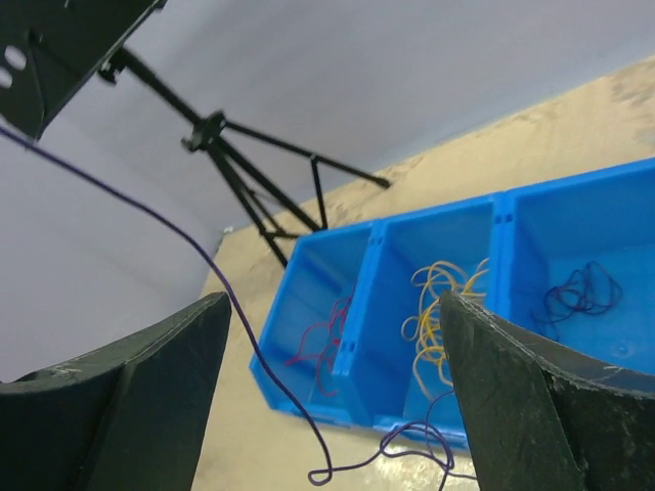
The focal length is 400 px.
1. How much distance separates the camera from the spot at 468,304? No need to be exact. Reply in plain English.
The spot at 468,304 is at a depth of 124 millimeters.
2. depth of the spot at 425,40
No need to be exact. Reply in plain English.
The distance between the lens and the spot at 425,40 is 606 millimeters.
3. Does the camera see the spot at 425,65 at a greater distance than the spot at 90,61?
yes
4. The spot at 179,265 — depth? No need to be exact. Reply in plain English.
Measured from the camera, the spot at 179,265 is 998 millimeters away.
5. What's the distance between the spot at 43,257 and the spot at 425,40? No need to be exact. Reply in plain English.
The actual distance between the spot at 43,257 and the spot at 425,40 is close to 791 millimeters.
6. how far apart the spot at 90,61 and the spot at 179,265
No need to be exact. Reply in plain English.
Between the spot at 90,61 and the spot at 179,265, the distance is 608 millimeters.
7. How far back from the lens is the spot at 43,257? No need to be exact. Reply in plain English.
The z-distance from the camera to the spot at 43,257 is 768 millimeters.
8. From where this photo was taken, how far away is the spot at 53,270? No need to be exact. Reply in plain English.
Relative to the camera, the spot at 53,270 sits at a depth of 775 millimeters.
